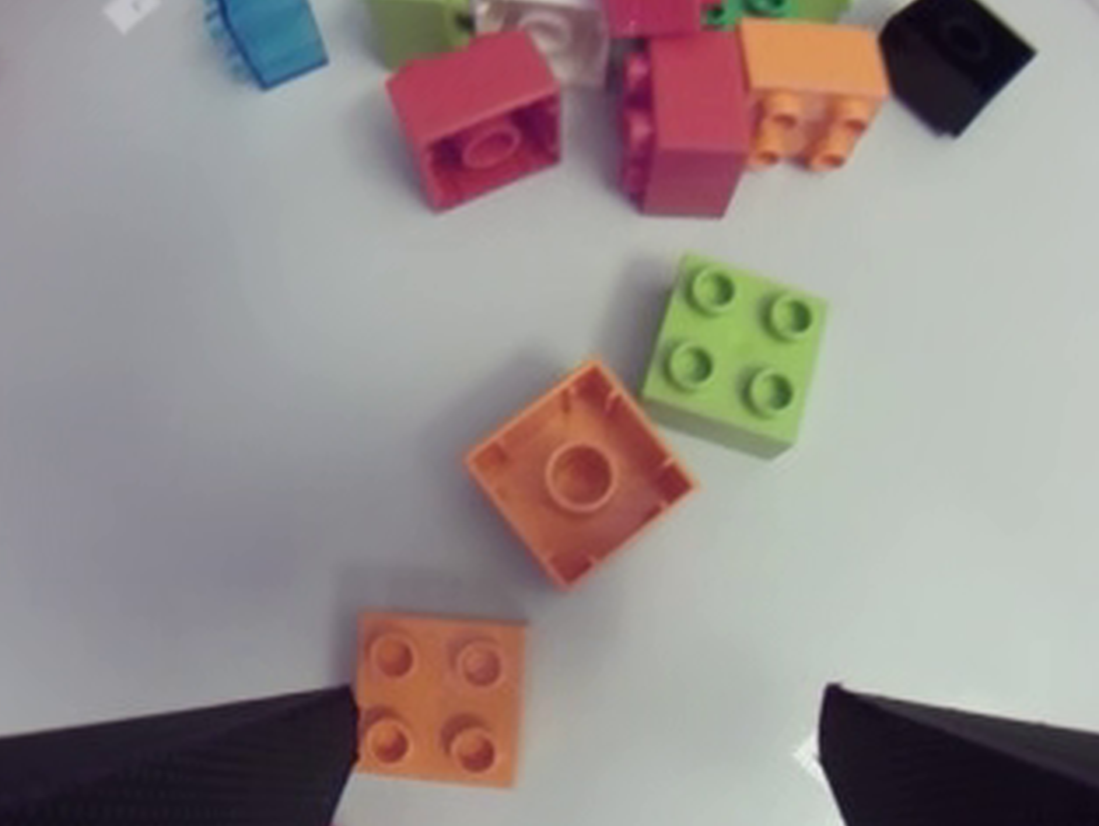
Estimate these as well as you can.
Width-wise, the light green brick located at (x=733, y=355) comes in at 3.2 centimeters.
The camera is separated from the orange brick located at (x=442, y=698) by 14.2 centimeters.
